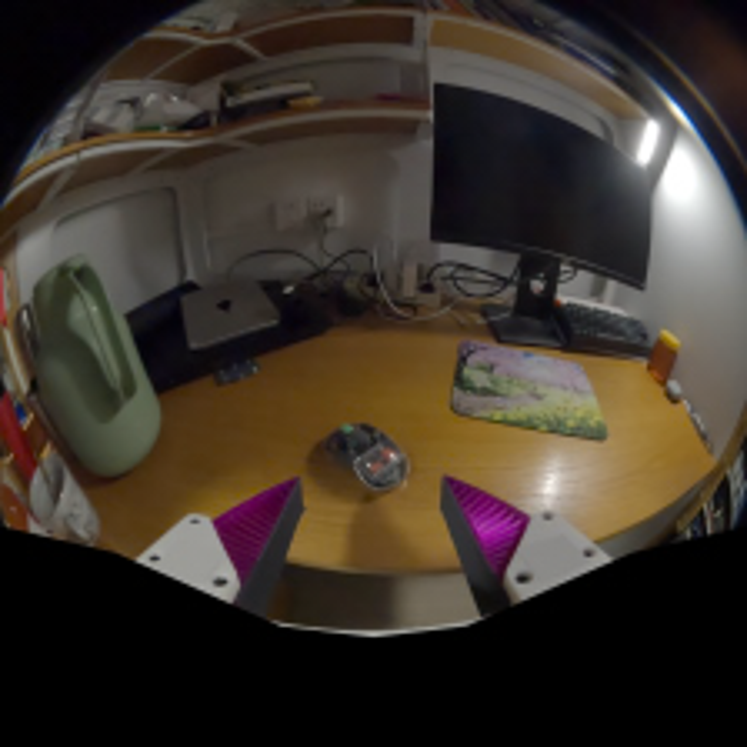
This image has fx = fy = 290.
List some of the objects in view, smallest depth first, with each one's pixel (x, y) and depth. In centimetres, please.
- transparent computer mouse: [368, 451], 29.6 cm
- floral mouse pad: [501, 385], 42.9 cm
- black keyboard: [588, 328], 51.1 cm
- black cable: [501, 281], 62.8 cm
- white power outlet: [331, 208], 64.4 cm
- white power outlet: [291, 211], 64.9 cm

